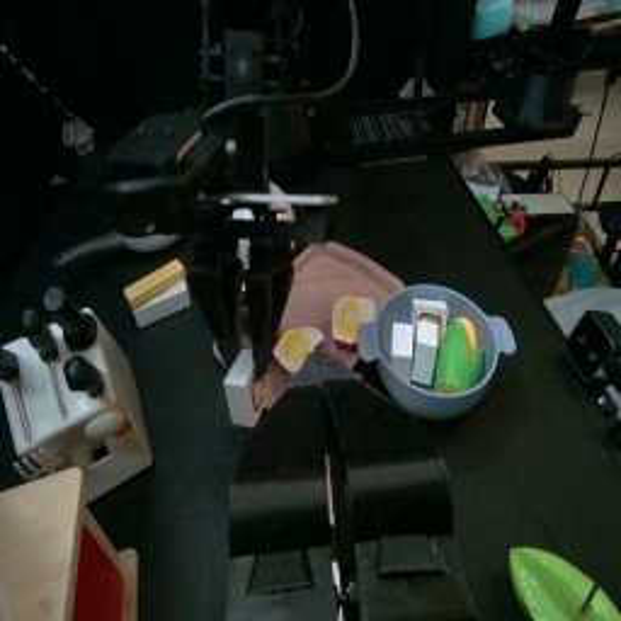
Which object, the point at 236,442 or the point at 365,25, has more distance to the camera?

point at 365,25

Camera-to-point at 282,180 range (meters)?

0.73

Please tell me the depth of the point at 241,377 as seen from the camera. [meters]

0.36

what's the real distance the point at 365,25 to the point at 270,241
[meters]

0.67

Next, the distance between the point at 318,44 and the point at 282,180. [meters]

0.26

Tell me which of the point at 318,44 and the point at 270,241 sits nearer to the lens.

point at 270,241

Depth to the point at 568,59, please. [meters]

0.67

